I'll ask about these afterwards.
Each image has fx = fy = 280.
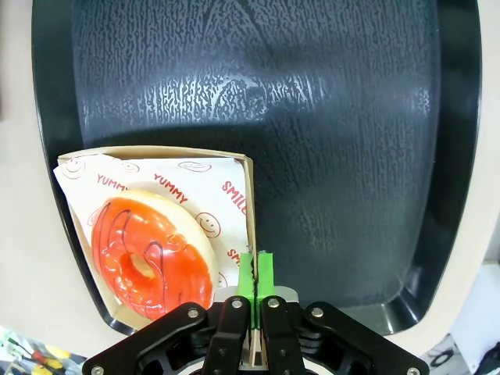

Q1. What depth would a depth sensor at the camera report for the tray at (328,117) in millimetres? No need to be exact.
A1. 166

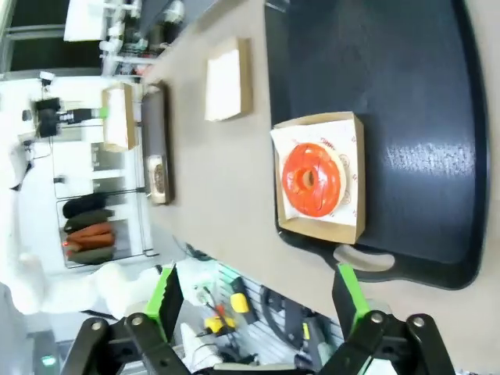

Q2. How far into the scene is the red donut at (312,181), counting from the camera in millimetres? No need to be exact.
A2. 346

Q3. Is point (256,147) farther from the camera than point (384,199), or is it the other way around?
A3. point (256,147)

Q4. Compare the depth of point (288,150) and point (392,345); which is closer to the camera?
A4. point (392,345)

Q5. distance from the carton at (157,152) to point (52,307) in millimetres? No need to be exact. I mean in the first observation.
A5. 266

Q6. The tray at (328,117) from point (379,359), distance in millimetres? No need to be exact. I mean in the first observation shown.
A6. 137

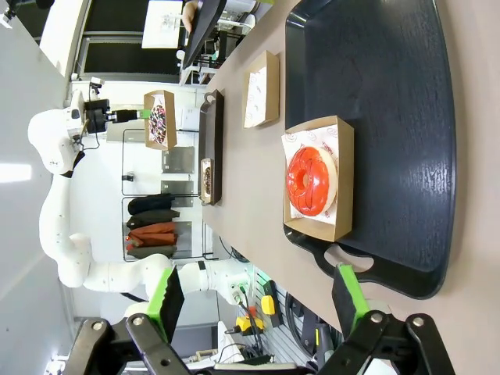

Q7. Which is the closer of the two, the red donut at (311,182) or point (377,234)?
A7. point (377,234)

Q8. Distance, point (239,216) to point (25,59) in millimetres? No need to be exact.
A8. 3134

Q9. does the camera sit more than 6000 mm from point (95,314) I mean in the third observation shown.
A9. no

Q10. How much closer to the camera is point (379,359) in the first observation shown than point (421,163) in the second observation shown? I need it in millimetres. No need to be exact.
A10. 184

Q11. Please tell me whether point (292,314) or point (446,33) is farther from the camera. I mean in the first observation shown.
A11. point (446,33)

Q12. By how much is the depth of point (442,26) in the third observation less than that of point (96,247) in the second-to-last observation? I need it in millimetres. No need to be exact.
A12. 3368

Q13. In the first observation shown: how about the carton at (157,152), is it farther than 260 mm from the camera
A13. no

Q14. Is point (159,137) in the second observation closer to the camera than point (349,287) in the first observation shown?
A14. no

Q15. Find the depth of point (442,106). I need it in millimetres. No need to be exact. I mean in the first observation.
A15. 156

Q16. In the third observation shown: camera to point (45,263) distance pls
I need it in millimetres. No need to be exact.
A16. 2999

